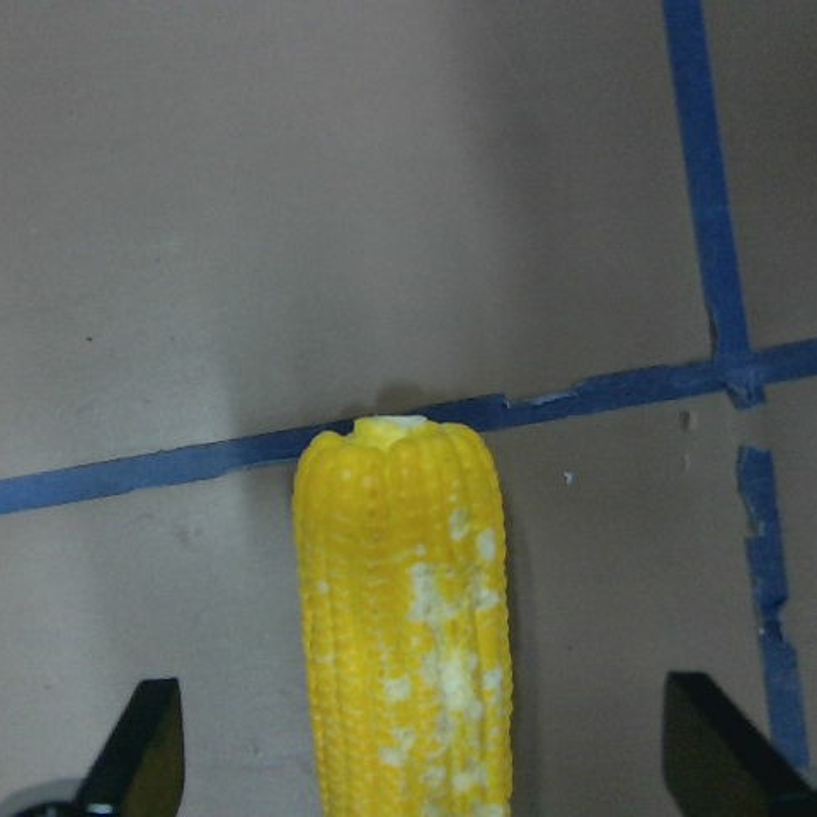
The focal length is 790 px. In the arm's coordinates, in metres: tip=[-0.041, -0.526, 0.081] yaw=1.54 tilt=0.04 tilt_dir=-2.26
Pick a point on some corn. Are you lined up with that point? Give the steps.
Corn: pixel (397, 501)
Going straight down, the gripper lands at: (414, 665)
Error right in the image ≈ -0.003 m
Error up in the image ≈ 0.036 m
Image right, in the arm's axes = (cos(yaw), sin(yaw)) = (cos(1.54), sin(1.54)) = (0.031, 1.000)
Image up, in the arm's axes = (-sin(yaw), cos(yaw)) = (-1.000, 0.031)
Move = error right · image right + error up · image up = -0.003 · (0.031, 1.000) + 0.036 · (-1.000, 0.031) = (-0.036, -0.002) m
Target = tip + move = (-0.041, -0.526) + (-0.036, -0.002) = (-0.077, -0.528) m
Distance to move = √((-0.036)² + (-0.002)²) = 0.036 m
Lined up (within 0.02 m)? 0.036 ≥ 0.02, so no
